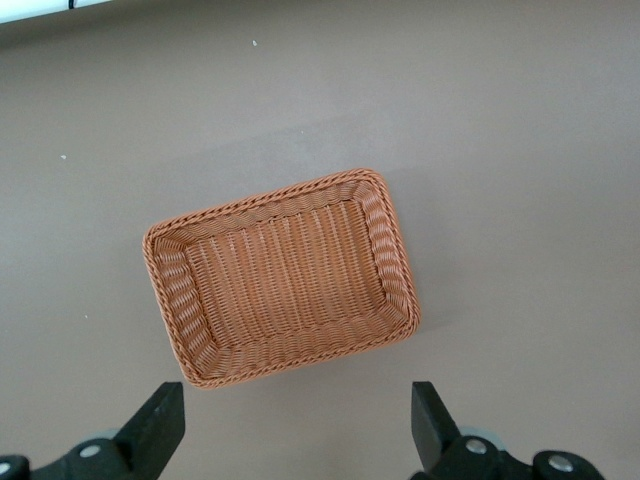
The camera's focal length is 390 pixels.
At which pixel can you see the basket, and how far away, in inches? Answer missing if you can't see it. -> (386, 249), 21.4 in
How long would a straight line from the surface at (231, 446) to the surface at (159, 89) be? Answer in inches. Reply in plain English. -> It comes to 21.9 in.
